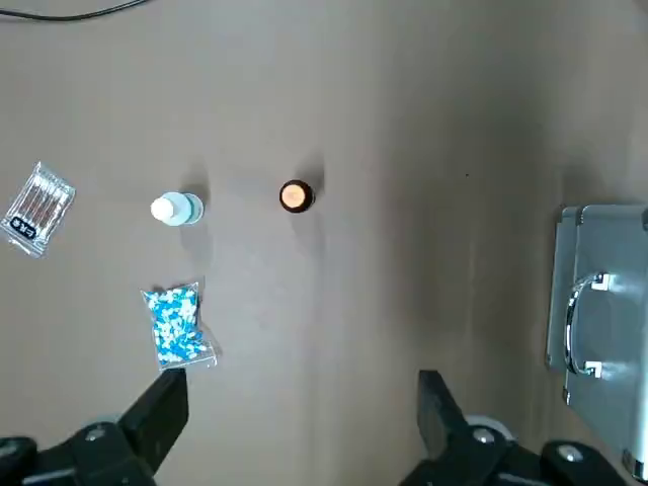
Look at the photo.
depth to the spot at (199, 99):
58.1 centimetres
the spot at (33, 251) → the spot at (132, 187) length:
18.8 centimetres
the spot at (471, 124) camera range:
57.8 centimetres
